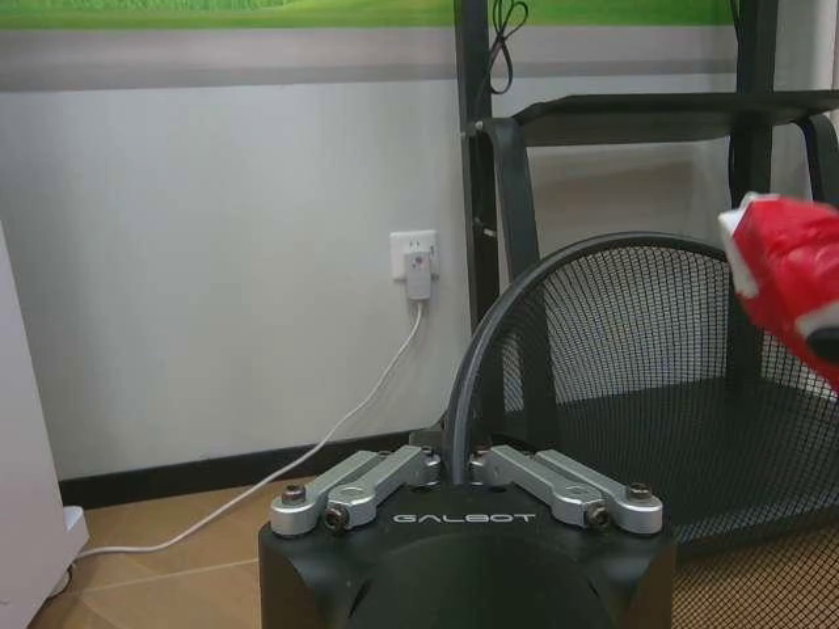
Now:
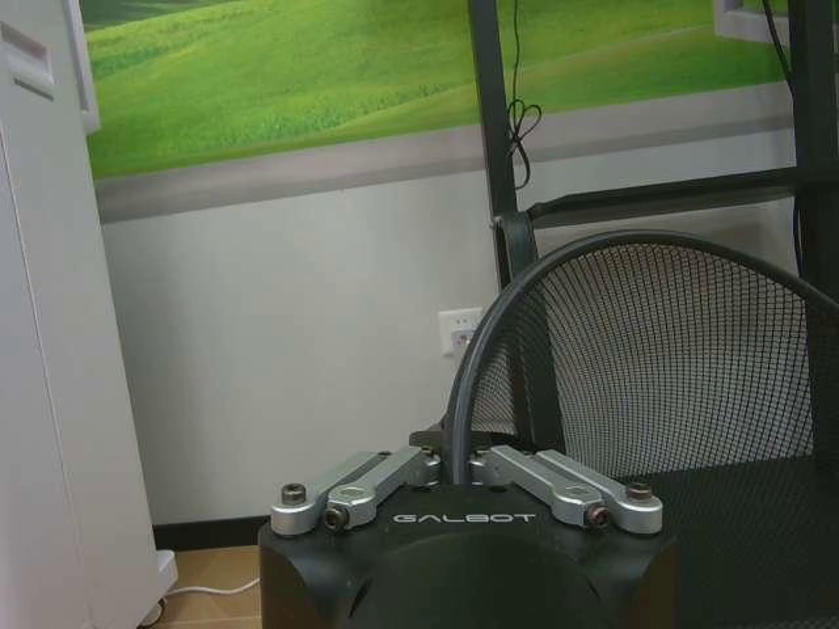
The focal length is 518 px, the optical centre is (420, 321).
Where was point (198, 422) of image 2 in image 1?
[97, 358]
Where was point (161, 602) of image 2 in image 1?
[70, 567]
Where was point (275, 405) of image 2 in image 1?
[198, 336]
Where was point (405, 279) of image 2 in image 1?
[355, 195]
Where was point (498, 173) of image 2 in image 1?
[477, 76]
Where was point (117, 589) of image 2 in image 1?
[20, 555]
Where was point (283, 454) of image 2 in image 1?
[208, 392]
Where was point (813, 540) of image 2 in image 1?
[749, 442]
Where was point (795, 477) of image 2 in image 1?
[714, 395]
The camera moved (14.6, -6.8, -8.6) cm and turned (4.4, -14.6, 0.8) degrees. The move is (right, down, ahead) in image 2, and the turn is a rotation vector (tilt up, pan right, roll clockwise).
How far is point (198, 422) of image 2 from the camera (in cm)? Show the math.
Match in image 1: (97, 358)
Lens distortion: small
With the camera's turn undone = (97, 358) rotated by (-4.4, 14.6, -0.8) degrees = (257, 395)
Shift in x = 257 − 198 = 59 px
Pixels from centre = 257 − 420 = -163 px
Depth = (focal length × move right − pixels from centre × move ahead) / shift = (518 × 14.6 − (-163) × (-8.6)) / 59 = (7562.8 − 1401.8) / 59 = 6161 / 59 = 104.4 cm
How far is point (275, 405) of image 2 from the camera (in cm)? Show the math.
Match in image 1: (198, 336)
Lens distortion: small
With the camera's turn undone = (198, 336) rotated by (-4.4, 14.6, -0.8) degrees = (341, 376)
Shift in x = 341 − 275 = 66 px
Pixels from centre = 341 − 420 = -79 px
Depth = (focal length × move right − pixels from centre × move ahead) / shift = (518 × 14.6 − (-79) × (-8.6)) / 66 = (7562.8 − 679.4) / 66 = 6883.4 / 66 = 104.3 cm
